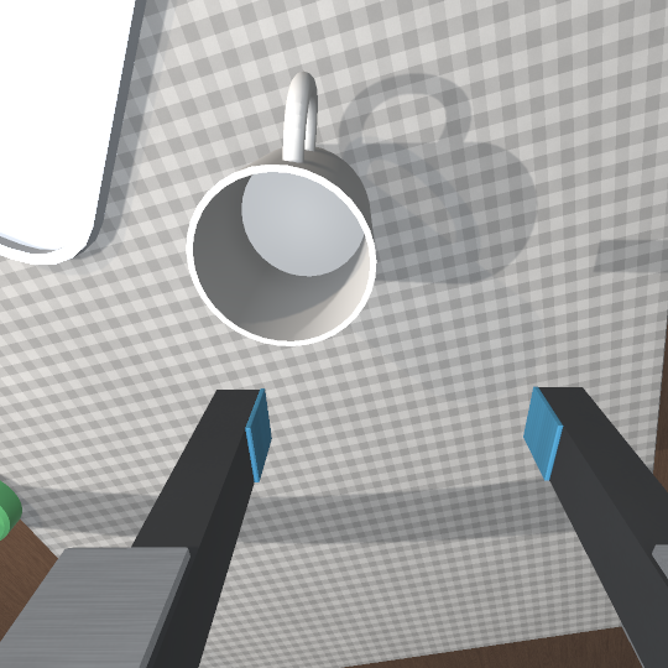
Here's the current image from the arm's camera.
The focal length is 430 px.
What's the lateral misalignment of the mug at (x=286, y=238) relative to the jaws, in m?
About 0.064 metres to the left, I think.

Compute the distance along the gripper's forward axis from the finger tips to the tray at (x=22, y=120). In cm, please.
I'd say 17.4 centimetres.

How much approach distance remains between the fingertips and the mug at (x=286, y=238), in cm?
Around 17.7 centimetres to go.

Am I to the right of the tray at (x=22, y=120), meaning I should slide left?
yes

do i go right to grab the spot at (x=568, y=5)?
yes

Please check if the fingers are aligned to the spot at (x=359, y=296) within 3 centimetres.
yes

